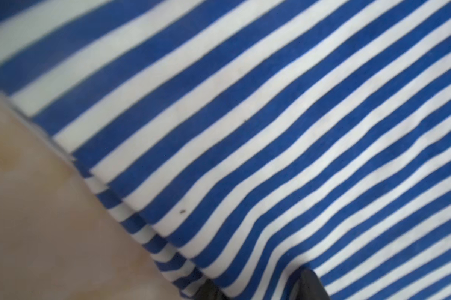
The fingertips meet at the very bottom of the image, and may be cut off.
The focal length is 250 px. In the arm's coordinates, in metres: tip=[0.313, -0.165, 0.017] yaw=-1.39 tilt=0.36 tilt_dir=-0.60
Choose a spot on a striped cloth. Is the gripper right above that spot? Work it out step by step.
Striped cloth: at (339, 103)
Going straight down, the gripper lands at: (257, 292)
Gap right in the picture ≈ 0.024 m
Gap up in the picture ≈ 0.066 m
Picture right, in the arm's axes = (cos(yaw), sin(yaw)) = (cos(-1.39), sin(-1.39)) = (0.180, -0.984)
Picture up, in the arm's axes = (-sin(yaw), cos(yaw)) = (0.984, 0.180)
Move = gap right × picture right + gap up × picture up = 0.024 × (0.180, -0.984) + 0.066 × (0.984, 0.180) = (0.069, -0.012) m
Goal = tip + move = (0.313, -0.165) + (0.069, -0.012) = (0.382, -0.177) m
Length of the move = √(0.069² + (-0.012)²) = 0.070 m
Lined up (within 0.02 m)? 0.070 ≥ 0.02, so no
